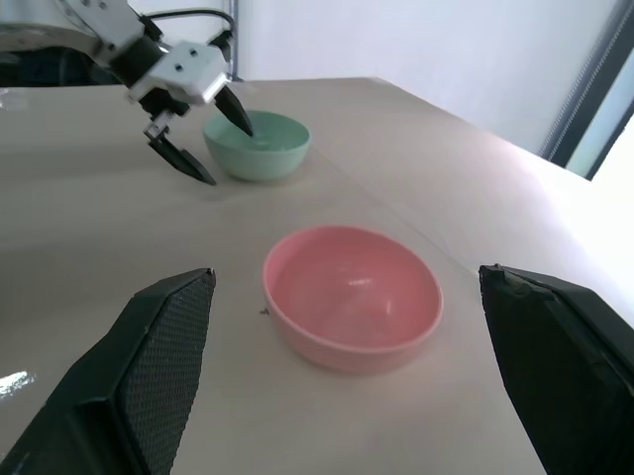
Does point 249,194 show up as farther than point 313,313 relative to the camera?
Yes

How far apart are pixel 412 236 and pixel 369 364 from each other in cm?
19.9

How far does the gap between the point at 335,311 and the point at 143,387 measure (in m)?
0.25

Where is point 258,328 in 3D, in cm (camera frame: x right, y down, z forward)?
(-4.0, 6.8, 29.1)

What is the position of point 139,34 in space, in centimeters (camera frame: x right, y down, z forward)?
(-14.4, -17.0, 32.3)

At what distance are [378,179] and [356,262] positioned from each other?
204 mm

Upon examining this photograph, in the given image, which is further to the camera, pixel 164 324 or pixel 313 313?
pixel 313 313

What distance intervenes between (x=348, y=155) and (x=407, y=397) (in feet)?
1.18

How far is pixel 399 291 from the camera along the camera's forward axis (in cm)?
31.6

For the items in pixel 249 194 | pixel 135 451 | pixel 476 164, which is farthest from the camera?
pixel 476 164

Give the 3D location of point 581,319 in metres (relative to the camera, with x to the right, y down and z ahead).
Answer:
(0.047, 0.014, 0.068)

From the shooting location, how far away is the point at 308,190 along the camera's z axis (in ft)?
1.51

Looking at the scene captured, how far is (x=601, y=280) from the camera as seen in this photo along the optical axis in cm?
40.2

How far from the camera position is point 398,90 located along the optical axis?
0.85 meters

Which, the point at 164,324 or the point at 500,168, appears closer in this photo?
the point at 164,324

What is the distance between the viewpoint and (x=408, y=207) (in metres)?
0.46

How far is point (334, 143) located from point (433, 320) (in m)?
0.37

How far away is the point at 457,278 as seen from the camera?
37.6cm

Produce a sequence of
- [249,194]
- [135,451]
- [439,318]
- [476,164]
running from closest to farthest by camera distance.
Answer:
[135,451] → [439,318] → [249,194] → [476,164]

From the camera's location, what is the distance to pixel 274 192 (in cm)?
44.4

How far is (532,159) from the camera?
0.66 metres

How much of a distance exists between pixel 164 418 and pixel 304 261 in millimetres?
247

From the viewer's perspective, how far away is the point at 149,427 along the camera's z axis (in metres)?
0.06
